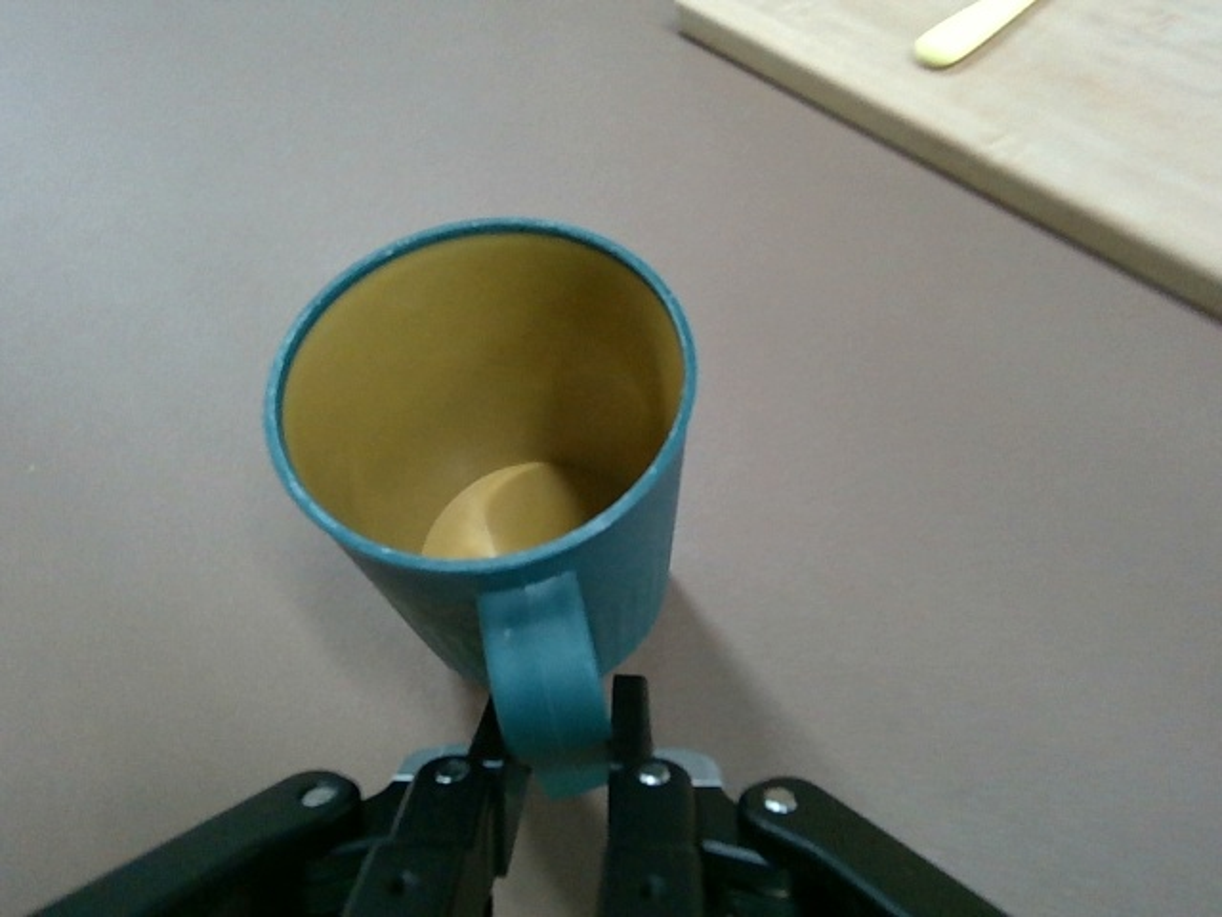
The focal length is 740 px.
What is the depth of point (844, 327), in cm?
28.4
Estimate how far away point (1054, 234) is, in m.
0.296
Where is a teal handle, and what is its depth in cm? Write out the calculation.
Location: (543, 669)
Endpoints: (493, 703), (603, 675)
Size in the image = √((603 - 493)² + (703 - 675)²) = 114 px
Real size ≈ 1.8 cm
Distance from the camera = focal length × real size / size in the image = 740 × 1.8 / 114 = 11.7 cm
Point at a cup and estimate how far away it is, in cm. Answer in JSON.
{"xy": [478, 402], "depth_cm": 20.0}
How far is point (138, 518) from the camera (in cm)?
27.1
